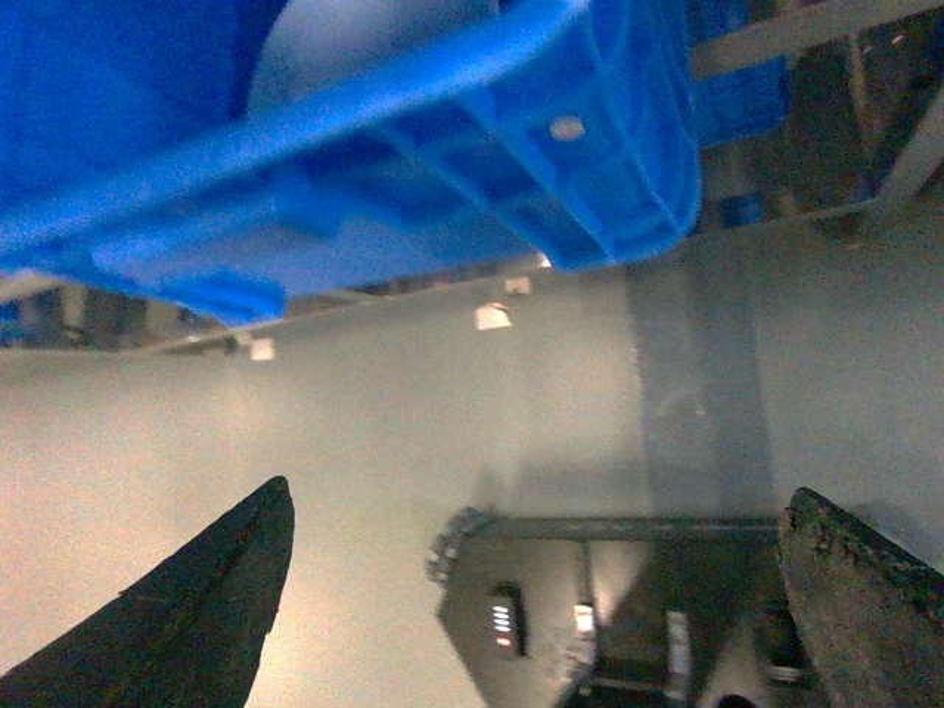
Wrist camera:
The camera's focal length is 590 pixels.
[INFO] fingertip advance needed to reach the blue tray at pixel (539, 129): 11.7 centimeters
